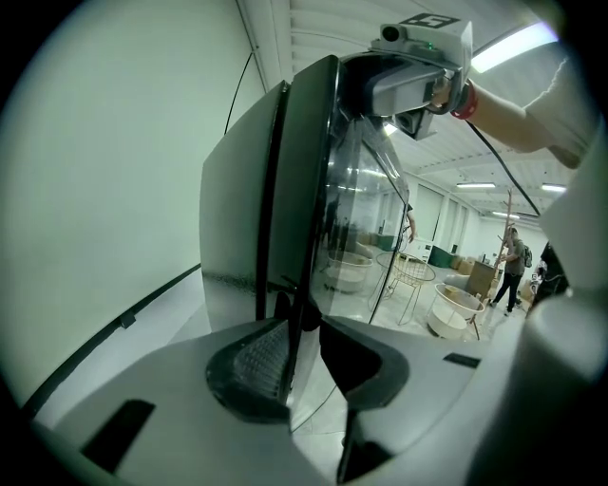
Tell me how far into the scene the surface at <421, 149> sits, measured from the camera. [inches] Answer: The depth of the surface at <421, 149> is 91.2 in.
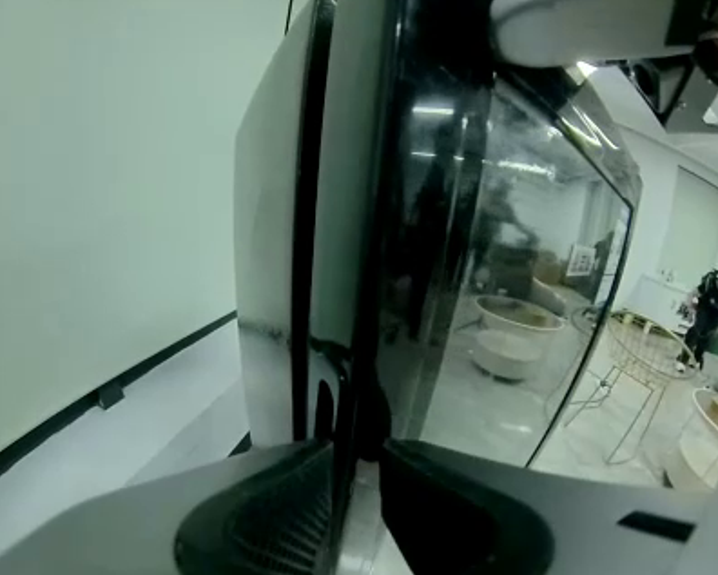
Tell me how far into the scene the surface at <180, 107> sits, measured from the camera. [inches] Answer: The depth of the surface at <180, 107> is 24.9 in.
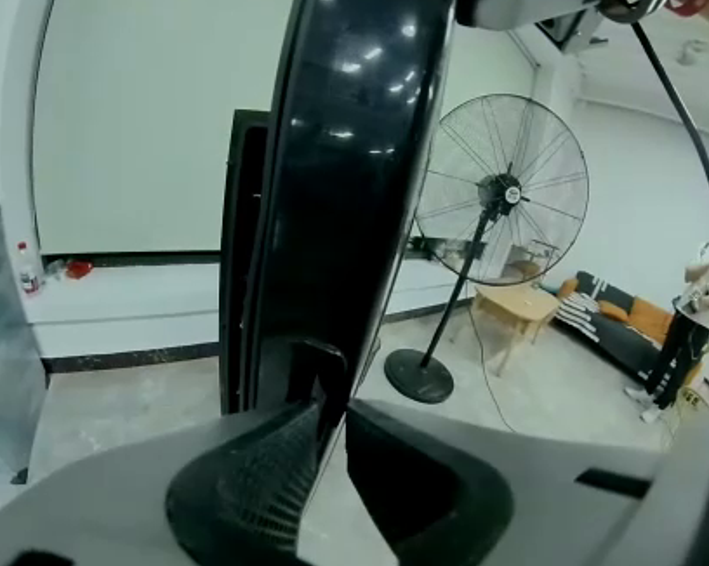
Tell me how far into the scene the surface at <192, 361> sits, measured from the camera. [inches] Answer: The depth of the surface at <192, 361> is 45.0 in.
